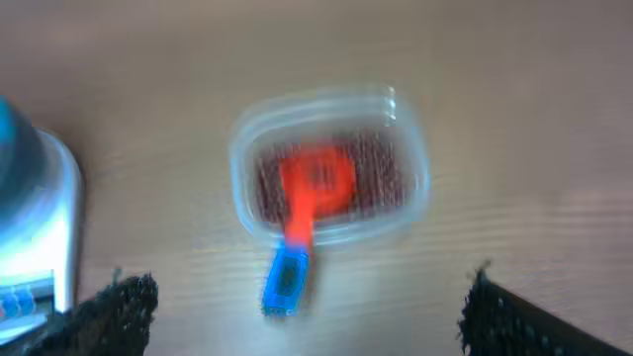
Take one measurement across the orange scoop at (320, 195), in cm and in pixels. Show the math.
Real size ≈ 6.0 cm
Opposite edges: (287, 198), (352, 193)
Apparent size = √((352 - 287)² + (198 - 193)²) = 65 px
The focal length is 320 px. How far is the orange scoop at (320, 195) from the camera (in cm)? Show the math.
Distance = focal length × real size / apparent size = 320 × 6.0 / 65 = 29.5 cm
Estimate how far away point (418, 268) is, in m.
0.30
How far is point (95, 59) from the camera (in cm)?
41.6
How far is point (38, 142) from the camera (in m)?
0.29
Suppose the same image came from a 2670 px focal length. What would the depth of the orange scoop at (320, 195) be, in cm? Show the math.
Distance = focal length × real size / apparent size = 2670 × 6.0 / 65 = 246.5 cm
